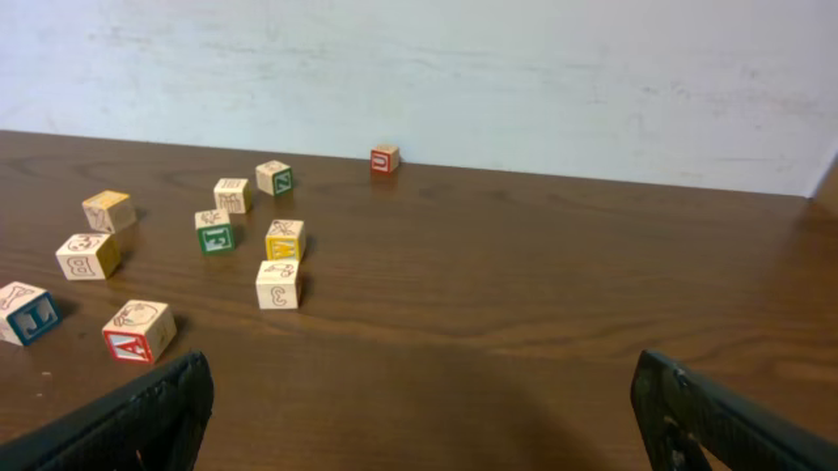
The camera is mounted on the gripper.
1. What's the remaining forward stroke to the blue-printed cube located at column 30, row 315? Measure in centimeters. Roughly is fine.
17
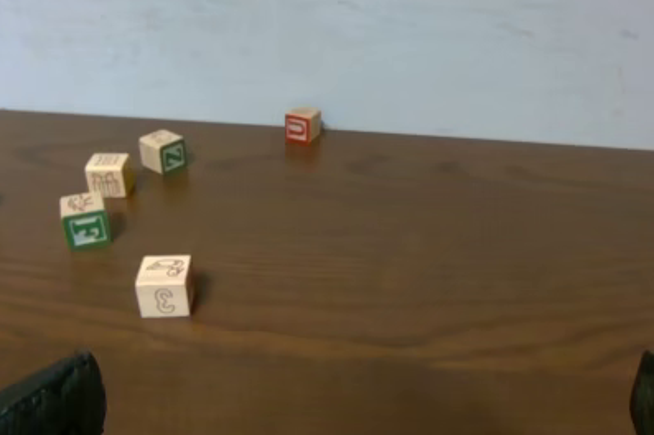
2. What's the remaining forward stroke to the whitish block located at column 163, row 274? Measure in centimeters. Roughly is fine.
21
